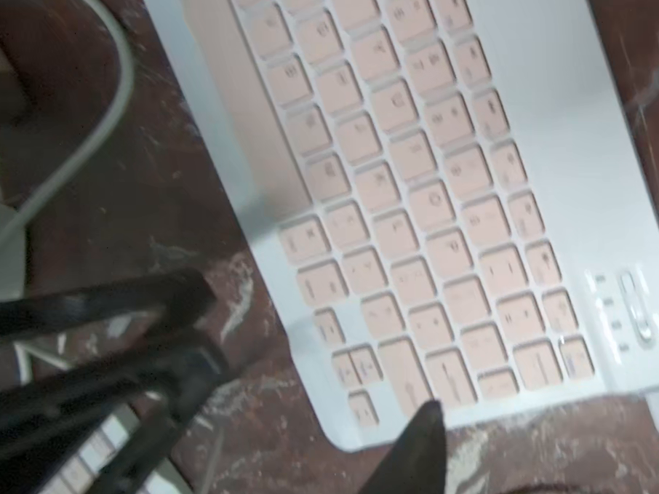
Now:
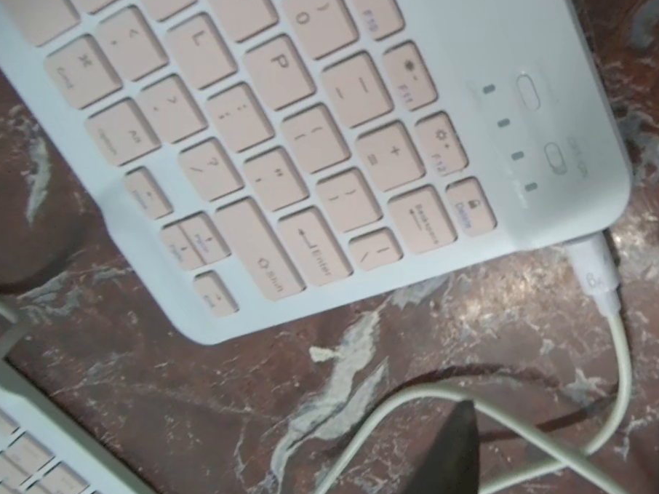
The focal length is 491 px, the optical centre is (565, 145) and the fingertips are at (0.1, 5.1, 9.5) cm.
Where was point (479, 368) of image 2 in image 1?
[564, 486]
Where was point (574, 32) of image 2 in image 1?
out of view
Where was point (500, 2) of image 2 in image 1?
[613, 222]
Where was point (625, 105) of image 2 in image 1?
out of view
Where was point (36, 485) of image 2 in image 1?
out of view
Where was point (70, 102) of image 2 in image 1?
[290, 259]
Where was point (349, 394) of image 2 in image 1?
out of view
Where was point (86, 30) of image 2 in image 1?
[316, 213]
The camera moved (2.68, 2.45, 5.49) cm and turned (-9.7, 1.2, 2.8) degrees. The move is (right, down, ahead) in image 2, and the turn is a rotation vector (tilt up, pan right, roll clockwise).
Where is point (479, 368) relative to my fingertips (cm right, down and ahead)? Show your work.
Match in image 1: (564, 486)
Lens distortion: small
Corrected for the turn = (564, 486) rotated by (9.7, -1.2, -2.8) degrees = (567, 375)
Disparity in x = 567 - 479 = 88 px
Pixels from centre = 567 - 565 = 2 px
Depth = (focal length * move right - pixels from centre * move ahead) / disparity = (491 * 2.68 - 2 * 5.49) / 88 = (1315.88 - 10.98) / 88 = 1304.9 / 88 = 14.8 cm
Right of the camera ≈ -2.6 cm
Down from the camera ≈ 6.3 cm
Offset = (right, down, depth) - fingertips = (-2.6, 6.3, 14.8) - (0.1, 5.1, 9.5) = (-2.7, 1.2, 5.3) cm
Between the fingers? no
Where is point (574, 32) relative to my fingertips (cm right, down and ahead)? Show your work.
Match in image 1: out of view, so can't triangulate
Depth ≈ 10.8 cm
Right of the camera ≈ 0.2 cm
Down from the camera ≈ -2.3 cm
Offset = (right, down, depth) - fingertips = (0.2, -2.3, 10.8) - (0.1, 5.1, 9.5) = (0.1, -7.4, 1.3) cm
Between the fingers? no
